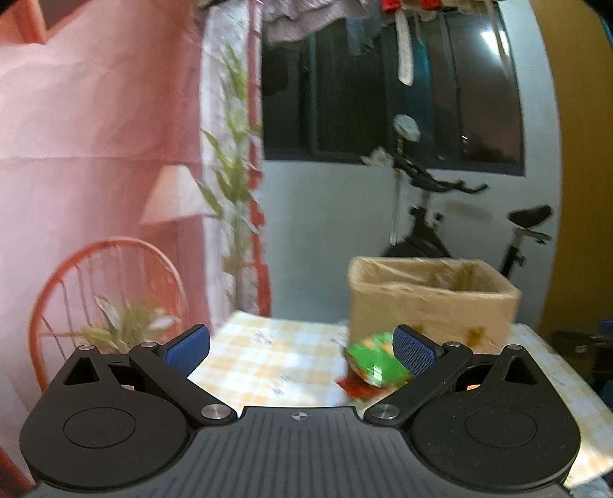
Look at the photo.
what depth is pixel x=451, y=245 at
~161.6 centimetres

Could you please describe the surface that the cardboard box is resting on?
It is resting on a pale surface with a checked pattern.

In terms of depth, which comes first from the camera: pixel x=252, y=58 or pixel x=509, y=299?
Pixel x=509, y=299

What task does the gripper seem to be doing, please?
Reaching for a green item

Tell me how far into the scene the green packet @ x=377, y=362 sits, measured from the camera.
~36.7 centimetres

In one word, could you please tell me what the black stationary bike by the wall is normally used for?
Exercise

